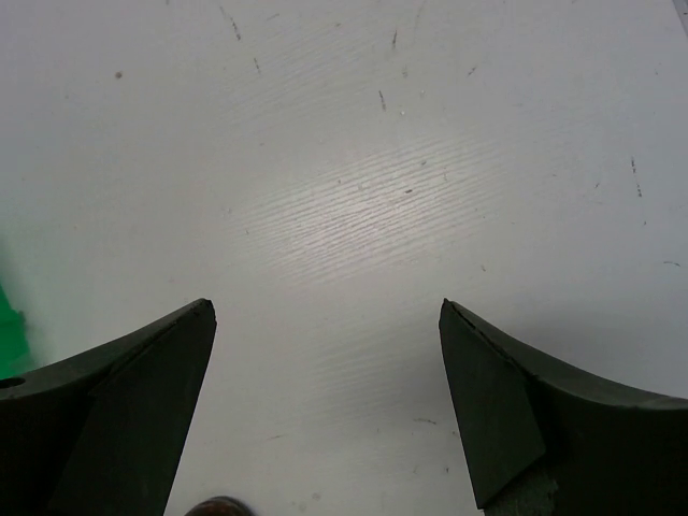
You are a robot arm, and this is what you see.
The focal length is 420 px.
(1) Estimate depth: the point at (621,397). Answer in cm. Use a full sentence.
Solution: The point at (621,397) lies at roughly 7.0cm from the camera.
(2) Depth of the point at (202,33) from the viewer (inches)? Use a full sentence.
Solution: The point at (202,33) lies at roughly 13.2in from the camera.
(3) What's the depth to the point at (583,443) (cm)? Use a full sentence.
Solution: The point at (583,443) lies at roughly 6.5cm from the camera.
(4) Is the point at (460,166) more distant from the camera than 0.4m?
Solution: No.
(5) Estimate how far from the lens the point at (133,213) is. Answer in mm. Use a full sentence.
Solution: The range from the camera to the point at (133,213) is 351mm.
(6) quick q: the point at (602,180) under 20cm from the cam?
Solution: No.
